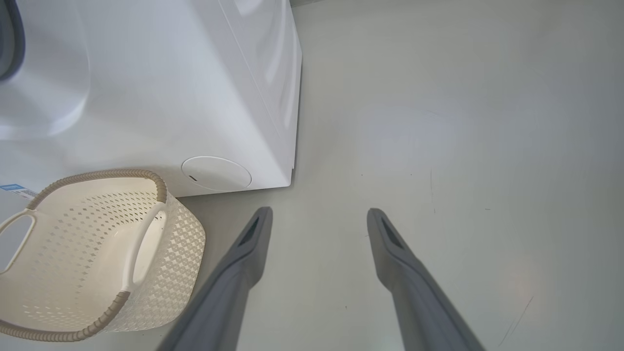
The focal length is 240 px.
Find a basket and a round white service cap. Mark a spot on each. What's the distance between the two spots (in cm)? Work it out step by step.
Basket: at (97, 177), depth ≈ 37.7 cm
Round white service cap: at (216, 173), depth ≈ 38.6 cm
Difference across the image ≈ 19.3 cm
Depth difference = 38.6 - 37.7 = 0.9 cm
Total distance = √(difference across the image² + depth difference²) = √(19.3² + 0.9²) = 19.3 cm
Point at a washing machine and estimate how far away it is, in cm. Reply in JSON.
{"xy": [170, 97], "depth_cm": 25.5}
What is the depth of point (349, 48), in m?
0.624
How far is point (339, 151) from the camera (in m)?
0.456
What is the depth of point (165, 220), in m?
0.309
